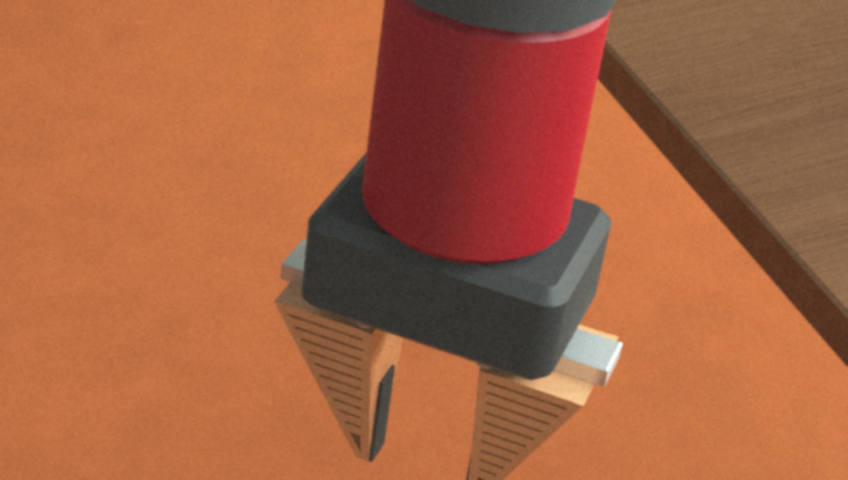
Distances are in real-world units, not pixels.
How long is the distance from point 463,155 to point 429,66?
0.077 feet

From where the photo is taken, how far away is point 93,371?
1.779m

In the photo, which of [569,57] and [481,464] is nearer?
[569,57]

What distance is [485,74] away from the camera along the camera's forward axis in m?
0.396

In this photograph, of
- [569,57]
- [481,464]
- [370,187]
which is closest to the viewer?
[569,57]

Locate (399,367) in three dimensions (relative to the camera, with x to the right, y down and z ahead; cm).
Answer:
(-2.6, 13.3, 179.7)

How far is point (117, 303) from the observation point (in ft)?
6.102

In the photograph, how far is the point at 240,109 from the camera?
2.140 metres

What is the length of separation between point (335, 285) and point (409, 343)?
4.541ft

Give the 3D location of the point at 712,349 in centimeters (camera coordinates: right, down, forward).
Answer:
(30.7, 11.7, 183.2)

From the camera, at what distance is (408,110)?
0.410 m

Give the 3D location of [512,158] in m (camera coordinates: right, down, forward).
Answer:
(0.021, -0.019, 0.409)

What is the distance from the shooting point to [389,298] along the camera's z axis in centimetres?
44.0

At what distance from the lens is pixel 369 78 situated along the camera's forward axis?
2199 mm

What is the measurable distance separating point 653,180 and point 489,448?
160.7 centimetres

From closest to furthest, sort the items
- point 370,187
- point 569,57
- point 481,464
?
point 569,57, point 370,187, point 481,464

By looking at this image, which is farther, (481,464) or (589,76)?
(481,464)

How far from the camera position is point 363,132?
6.923ft

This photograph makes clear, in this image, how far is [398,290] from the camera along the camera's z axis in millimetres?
438

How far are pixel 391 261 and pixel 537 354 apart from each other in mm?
44

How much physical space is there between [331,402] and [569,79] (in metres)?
0.133

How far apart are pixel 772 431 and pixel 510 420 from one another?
1.329 m
